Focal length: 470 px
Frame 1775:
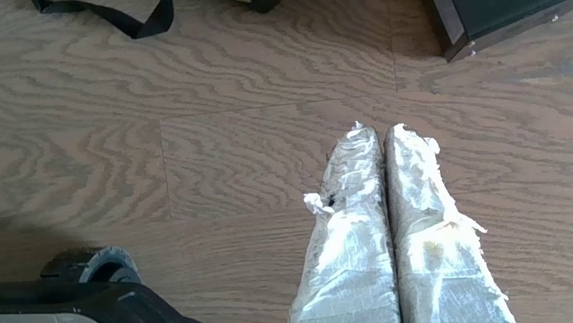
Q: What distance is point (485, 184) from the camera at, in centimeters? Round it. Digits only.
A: 54
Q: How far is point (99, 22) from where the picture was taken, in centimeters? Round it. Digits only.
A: 62
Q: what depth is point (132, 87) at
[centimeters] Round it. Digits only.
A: 62
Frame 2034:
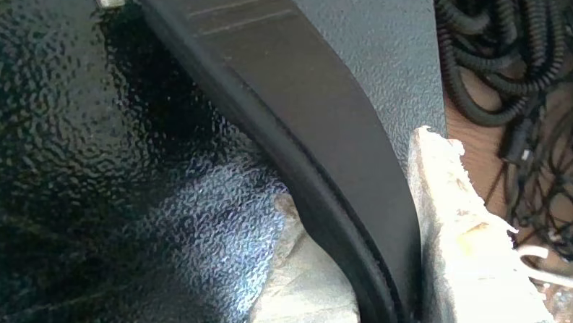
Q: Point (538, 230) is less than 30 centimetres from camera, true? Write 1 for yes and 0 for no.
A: 0
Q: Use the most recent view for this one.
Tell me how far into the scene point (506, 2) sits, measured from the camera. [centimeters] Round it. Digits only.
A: 48
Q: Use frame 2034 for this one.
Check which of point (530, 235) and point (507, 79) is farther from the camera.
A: point (530, 235)
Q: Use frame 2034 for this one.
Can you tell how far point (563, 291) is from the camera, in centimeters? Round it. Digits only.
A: 64
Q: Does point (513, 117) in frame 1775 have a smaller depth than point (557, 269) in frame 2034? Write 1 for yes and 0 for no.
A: 1
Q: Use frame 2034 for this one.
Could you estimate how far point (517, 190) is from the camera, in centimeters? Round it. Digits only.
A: 61
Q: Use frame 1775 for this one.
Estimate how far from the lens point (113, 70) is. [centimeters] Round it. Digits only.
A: 62
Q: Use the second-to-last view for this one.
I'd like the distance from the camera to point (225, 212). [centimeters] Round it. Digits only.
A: 61
